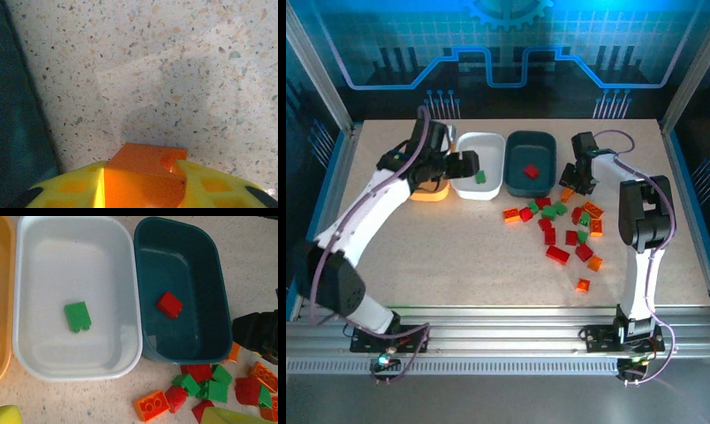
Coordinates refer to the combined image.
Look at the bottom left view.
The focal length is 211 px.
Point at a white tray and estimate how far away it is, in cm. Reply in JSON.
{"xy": [59, 259], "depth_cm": 34.1}
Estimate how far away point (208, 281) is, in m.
0.382
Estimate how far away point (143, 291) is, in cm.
37.7
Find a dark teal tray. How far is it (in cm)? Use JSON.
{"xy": [183, 270], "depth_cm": 41.8}
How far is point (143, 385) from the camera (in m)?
0.343
